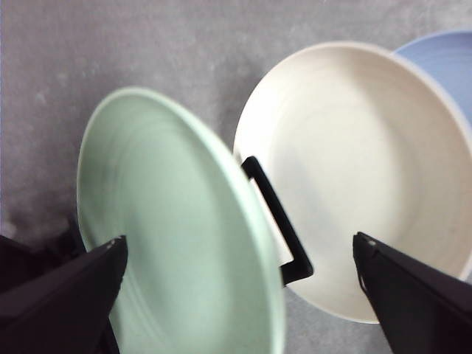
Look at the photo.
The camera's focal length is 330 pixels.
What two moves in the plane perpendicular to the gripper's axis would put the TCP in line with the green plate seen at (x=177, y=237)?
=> Left: 39 mm, down: 31 mm.
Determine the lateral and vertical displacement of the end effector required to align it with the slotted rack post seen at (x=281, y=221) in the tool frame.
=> Right: 31 mm, down: 57 mm.
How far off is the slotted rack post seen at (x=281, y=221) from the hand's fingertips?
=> 150 mm.
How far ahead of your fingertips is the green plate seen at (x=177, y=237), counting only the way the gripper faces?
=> 67 mm.
